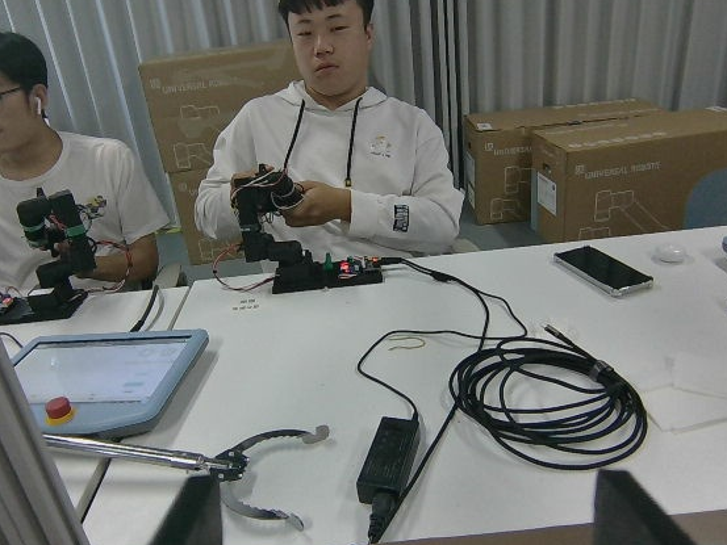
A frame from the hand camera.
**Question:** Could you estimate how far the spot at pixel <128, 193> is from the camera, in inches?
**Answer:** Around 55.5 inches

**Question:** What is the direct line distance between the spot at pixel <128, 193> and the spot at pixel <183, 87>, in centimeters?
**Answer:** Around 140.1 centimeters

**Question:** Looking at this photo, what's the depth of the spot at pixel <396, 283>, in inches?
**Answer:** Around 42.0 inches

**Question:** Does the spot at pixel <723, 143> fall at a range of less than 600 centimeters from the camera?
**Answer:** Yes

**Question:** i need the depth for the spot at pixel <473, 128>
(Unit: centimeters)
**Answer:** Around 297.1 centimeters

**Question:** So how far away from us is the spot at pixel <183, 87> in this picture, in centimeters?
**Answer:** Around 264.2 centimeters

